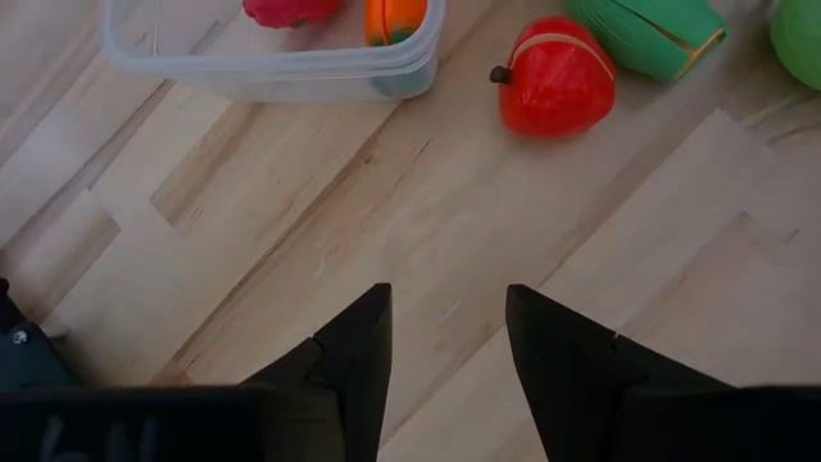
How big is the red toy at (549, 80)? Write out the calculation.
Real size: about 5.8 cm
Opposite edges: (519, 37), (584, 129)
Apparent size = sqrt((584 - 519)^2 + (129 - 37)^2) = 113 px
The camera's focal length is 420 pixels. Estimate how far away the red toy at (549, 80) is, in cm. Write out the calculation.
Distance from the camera = focal length * real size / apparent size = 420 * 5.8 / 113 = 21.6 cm
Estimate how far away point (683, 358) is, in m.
0.226
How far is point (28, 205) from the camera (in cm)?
31.4
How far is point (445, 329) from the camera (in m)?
0.249
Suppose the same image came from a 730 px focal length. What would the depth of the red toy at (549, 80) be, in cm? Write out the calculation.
Distance from the camera = focal length * real size / apparent size = 730 * 5.8 / 113 = 37.5 cm
